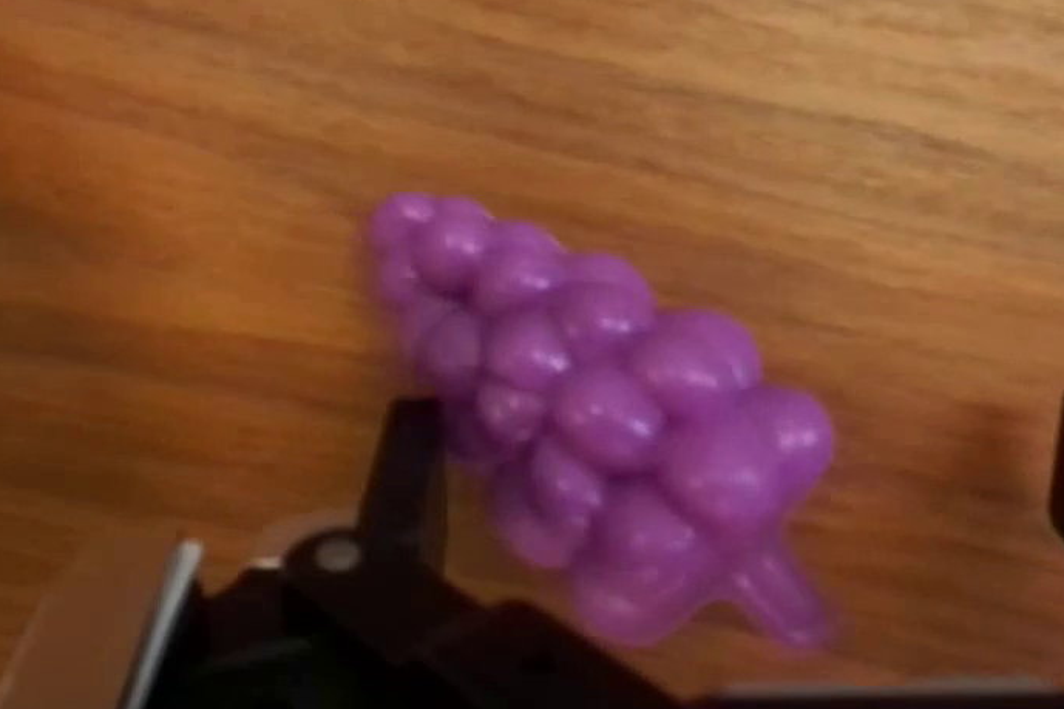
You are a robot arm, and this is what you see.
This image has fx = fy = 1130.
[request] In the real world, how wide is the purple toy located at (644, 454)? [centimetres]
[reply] That'd be about 4.5 cm.
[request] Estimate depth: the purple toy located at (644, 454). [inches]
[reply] 6.2 in.
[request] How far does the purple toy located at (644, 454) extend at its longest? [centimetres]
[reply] Looks like 9.5 cm.
